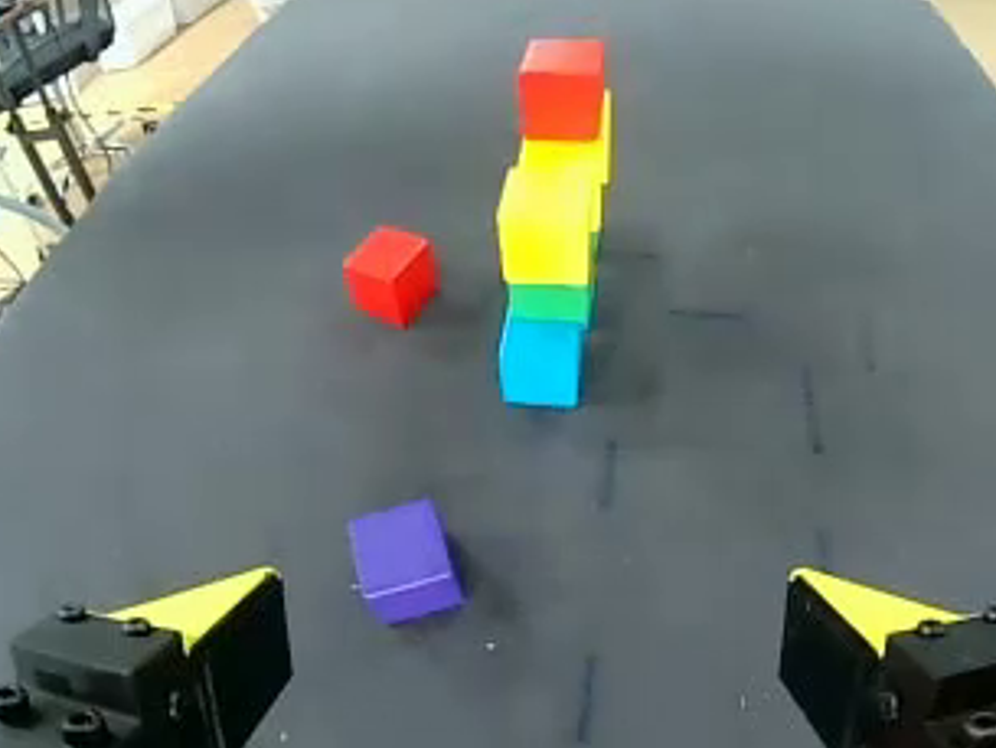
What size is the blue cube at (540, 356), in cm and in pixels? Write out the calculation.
True size ≈ 3.5 cm
Edges: (537, 406), (543, 321)
Apparent size = √((543 - 537)² + (406 - 321)²) = 85 px
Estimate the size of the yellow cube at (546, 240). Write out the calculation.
True size ≈ 3.9 cm
Edges: (544, 281), (551, 170)
Apparent size = √((551 - 544)² + (281 - 170)²) = 111 px
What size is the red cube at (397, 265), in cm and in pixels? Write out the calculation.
True size ≈ 4.3 cm
Edges: (366, 312), (417, 236)
Apparent size = √((417 - 366)² + (312 - 236)²) = 92 px
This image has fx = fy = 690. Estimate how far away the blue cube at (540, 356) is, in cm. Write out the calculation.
Depth = focal length · true size / apparent size = 690 · 3.5 / 85 = 28.4 cm
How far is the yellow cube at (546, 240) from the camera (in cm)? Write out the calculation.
Depth = focal length · true size / apparent size = 690 · 3.9 / 111 = 24.2 cm
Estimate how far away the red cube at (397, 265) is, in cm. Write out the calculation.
Depth = focal length · true size / apparent size = 690 · 4.3 / 92 = 32.2 cm
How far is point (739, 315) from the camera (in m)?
0.31
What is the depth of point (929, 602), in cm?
21.3
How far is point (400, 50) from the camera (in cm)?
52.3
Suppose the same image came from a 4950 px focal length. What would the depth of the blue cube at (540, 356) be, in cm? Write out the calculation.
Depth = focal length · true size / apparent size = 4950 · 3.5 / 85 = 203.8 cm
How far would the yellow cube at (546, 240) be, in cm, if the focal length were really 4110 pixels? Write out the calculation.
Depth = focal length · true size / apparent size = 4110 · 3.9 / 111 = 144.4 cm
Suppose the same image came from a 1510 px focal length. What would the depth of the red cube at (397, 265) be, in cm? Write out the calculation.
Depth = focal length · true size / apparent size = 1510 · 4.3 / 92 = 70.6 cm
